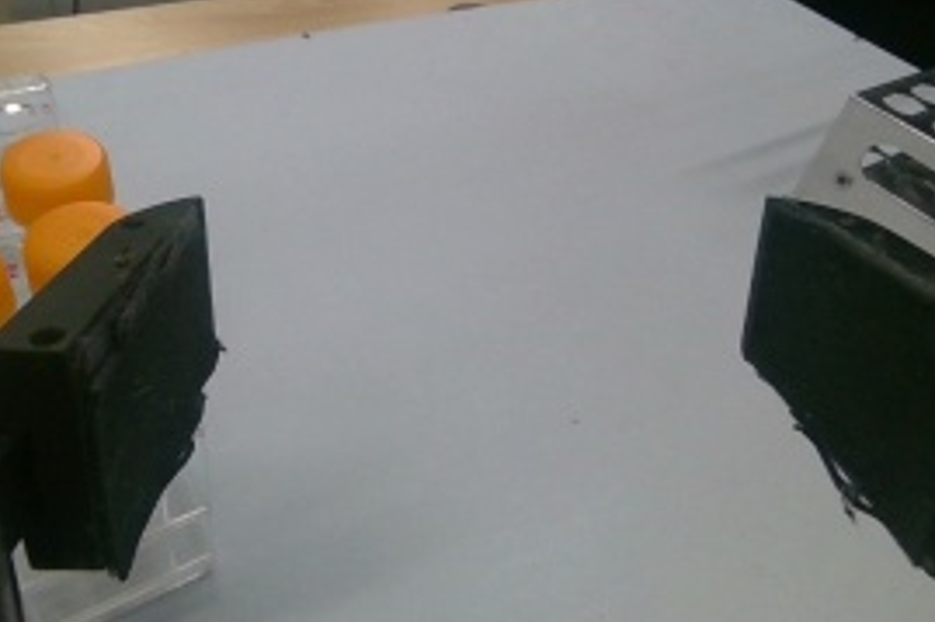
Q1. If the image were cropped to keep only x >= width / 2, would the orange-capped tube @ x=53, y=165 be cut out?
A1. Yes

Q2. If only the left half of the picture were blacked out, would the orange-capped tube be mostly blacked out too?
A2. Yes

